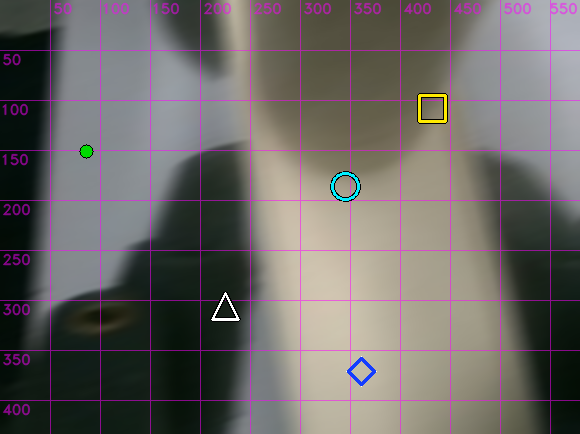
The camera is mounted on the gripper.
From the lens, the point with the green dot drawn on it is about 8.6 inches away.
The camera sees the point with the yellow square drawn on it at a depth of 3.6 inches.
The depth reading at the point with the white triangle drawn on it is 3.1 inches.
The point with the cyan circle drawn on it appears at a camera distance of 3.6 inches.
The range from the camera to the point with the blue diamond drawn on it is 3.2 inches.
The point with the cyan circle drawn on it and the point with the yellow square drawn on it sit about 0.6 inches from each other.
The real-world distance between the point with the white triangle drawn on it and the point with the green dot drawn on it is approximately 6.0 inches.
